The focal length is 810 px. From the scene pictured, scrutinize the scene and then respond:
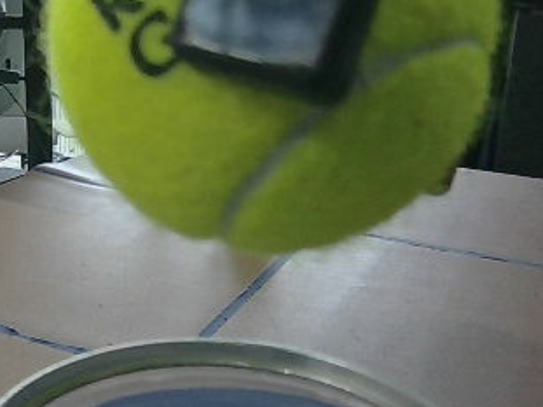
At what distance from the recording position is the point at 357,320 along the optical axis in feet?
2.352

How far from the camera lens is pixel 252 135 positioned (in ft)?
0.435

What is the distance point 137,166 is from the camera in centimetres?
13.9

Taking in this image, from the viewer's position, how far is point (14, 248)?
0.807 meters

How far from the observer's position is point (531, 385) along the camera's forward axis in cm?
63.4

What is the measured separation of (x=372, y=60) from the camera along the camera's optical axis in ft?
0.429

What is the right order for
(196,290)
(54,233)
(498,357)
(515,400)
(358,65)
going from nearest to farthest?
1. (358,65)
2. (515,400)
3. (498,357)
4. (196,290)
5. (54,233)

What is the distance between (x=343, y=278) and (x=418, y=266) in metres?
0.095

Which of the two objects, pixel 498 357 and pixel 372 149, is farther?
pixel 498 357

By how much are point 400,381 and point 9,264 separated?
0.382 m

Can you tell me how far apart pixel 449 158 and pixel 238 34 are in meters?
0.044

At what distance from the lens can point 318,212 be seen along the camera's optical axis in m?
0.141

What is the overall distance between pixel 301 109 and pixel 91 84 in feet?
0.118

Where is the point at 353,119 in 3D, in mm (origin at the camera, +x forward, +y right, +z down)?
(133, 13, -14)

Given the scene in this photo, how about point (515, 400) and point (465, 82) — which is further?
point (515, 400)

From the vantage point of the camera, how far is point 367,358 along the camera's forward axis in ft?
2.132

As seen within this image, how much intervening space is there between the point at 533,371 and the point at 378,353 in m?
0.115

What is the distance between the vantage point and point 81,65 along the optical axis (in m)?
0.135

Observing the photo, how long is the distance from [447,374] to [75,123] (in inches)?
21.37

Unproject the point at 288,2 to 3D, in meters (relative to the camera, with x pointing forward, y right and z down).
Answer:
(0.120, 0.003, -0.030)

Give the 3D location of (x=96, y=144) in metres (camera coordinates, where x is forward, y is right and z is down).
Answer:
(0.140, -0.031, -0.010)

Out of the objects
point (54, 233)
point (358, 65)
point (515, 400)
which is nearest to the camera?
point (358, 65)
